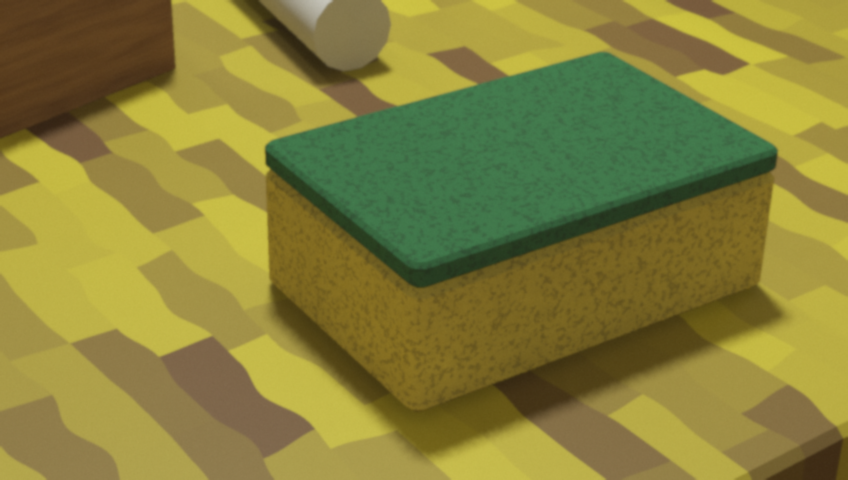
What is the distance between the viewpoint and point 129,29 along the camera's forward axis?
47.5cm

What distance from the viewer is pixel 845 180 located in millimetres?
442

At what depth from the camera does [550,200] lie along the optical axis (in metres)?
0.35

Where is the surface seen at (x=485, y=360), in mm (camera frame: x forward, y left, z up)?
(352, -13, -25)

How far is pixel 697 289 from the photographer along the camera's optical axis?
381mm

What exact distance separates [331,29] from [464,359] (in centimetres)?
16.5

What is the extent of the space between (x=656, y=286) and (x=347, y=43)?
6.06 inches

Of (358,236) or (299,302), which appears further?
(299,302)

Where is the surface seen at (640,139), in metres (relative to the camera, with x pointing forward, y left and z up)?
(0.378, -0.049, 0.023)

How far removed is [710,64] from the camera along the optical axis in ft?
1.65

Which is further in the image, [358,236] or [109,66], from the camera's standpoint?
[109,66]

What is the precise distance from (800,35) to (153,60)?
0.656 ft

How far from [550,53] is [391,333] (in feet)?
0.61

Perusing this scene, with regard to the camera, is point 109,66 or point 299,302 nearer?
point 299,302

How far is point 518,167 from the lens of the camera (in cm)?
36.6

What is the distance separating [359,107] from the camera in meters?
0.47

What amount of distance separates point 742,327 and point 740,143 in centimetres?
4.2

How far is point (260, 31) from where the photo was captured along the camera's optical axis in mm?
520

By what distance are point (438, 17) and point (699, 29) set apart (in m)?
0.08

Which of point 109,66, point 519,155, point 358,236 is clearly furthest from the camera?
point 109,66

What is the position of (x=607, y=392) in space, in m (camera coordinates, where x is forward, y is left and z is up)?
(0.357, -0.039, -0.032)

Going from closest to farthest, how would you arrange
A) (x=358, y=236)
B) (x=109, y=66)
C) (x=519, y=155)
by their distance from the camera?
(x=358, y=236), (x=519, y=155), (x=109, y=66)

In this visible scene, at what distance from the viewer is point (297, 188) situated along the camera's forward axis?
36.4 centimetres
